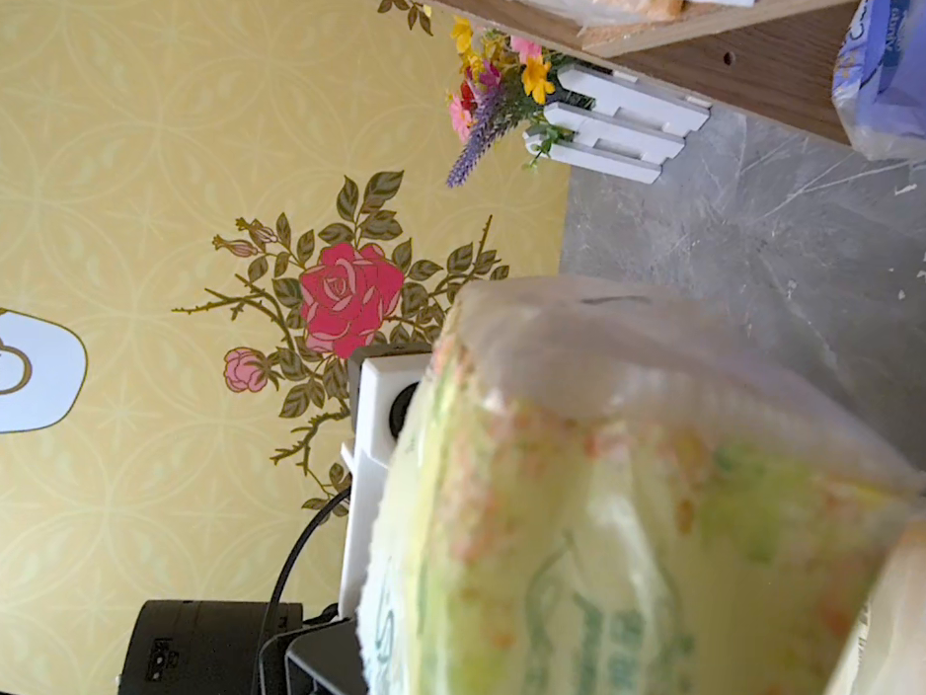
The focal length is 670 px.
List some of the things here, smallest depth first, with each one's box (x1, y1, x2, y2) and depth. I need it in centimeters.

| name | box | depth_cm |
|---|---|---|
| colorful artificial flower | [447, 85, 516, 188] | 49.0 |
| white picket fence planter | [544, 66, 712, 184] | 51.9 |

